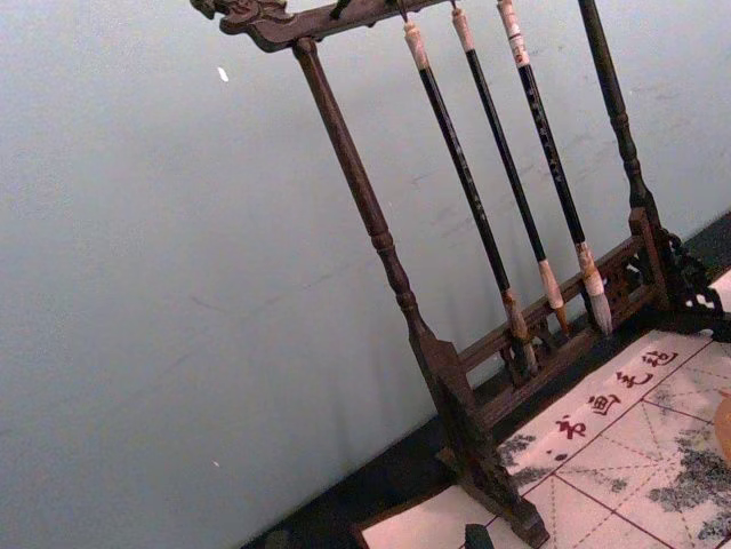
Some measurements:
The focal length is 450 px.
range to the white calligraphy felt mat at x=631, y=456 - 10 inches
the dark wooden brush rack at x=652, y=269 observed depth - 13 inches
